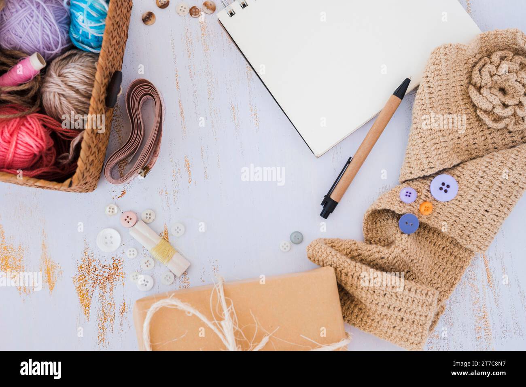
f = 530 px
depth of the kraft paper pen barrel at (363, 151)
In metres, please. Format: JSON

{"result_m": 0.461}

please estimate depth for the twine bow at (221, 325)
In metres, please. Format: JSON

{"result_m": 0.410}

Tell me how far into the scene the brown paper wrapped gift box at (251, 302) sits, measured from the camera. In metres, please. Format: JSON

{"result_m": 0.416}

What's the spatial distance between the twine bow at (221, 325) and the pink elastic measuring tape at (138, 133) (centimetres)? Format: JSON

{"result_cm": 18.1}

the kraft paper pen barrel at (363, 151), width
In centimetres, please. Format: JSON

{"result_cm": 1.0}

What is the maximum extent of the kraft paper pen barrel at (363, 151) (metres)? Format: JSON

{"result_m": 0.143}

